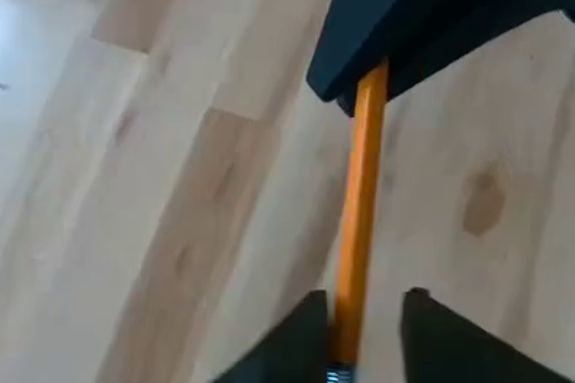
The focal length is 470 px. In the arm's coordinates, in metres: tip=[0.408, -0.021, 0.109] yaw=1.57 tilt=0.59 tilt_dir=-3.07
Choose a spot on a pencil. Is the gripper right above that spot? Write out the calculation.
Pencil: pixel (373, 84)
Going straight down, the gripper lands at: (365, 330)
Gap right in the image ≈ 0.000 m
Gap up in the image ≈ 0.048 m
Image right, in the arm's axes = (cos(yaw), sin(yaw)) = (cos(1.57), sin(1.57)) = (0.001, 1.000)
Image up, in the arm's axes = (-sin(yaw), cos(yaw)) = (-1.000, 0.001)
Move = gap right × image right + gap up × image up = 0.000 × (0.001, 1.000) + 0.048 × (-1.000, 0.001) = (-0.048, 0.000) m
New position = tip + move = (0.408, -0.021) + (-0.048, 0.000) = (0.360, -0.021) m
Length of the move = √((-0.048)² + 0.000²) = 0.048 m
Lined up (within 0.02 m)? 0.048 ≥ 0.02, so no
